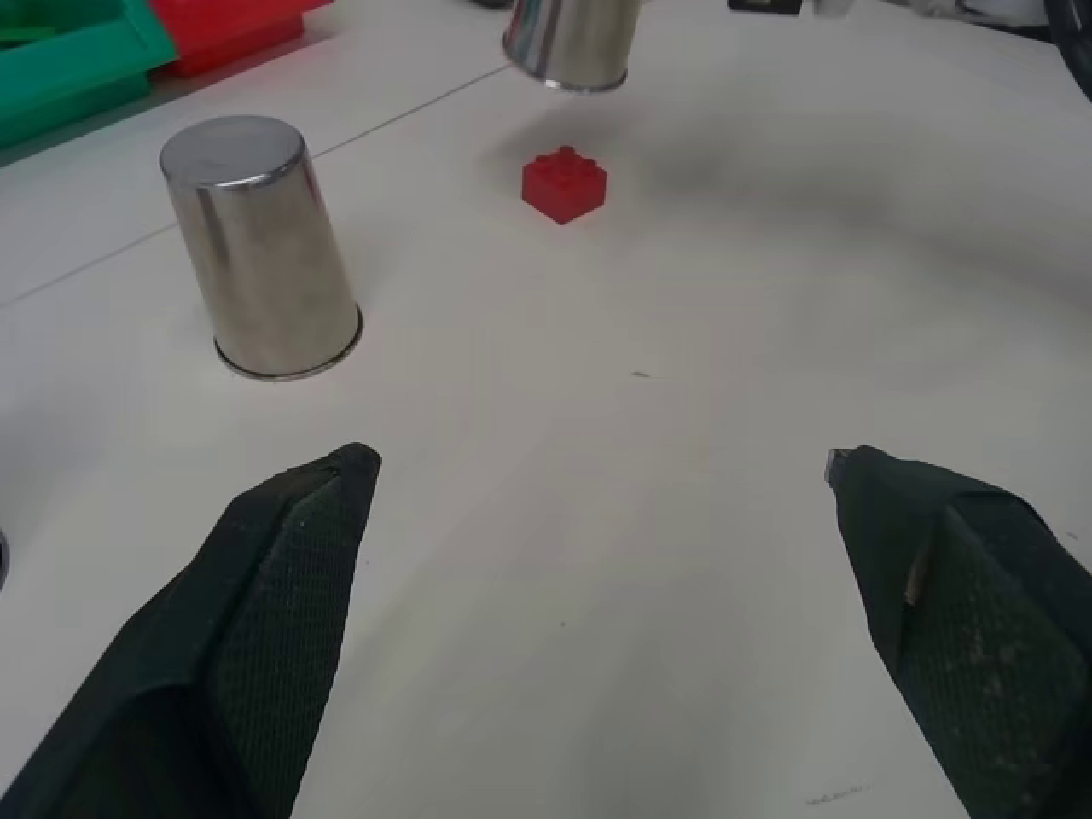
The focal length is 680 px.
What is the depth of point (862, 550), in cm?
9.0
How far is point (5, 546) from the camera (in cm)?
22.3
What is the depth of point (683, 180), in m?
0.375
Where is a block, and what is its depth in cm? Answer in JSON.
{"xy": [563, 185], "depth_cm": 33.9}
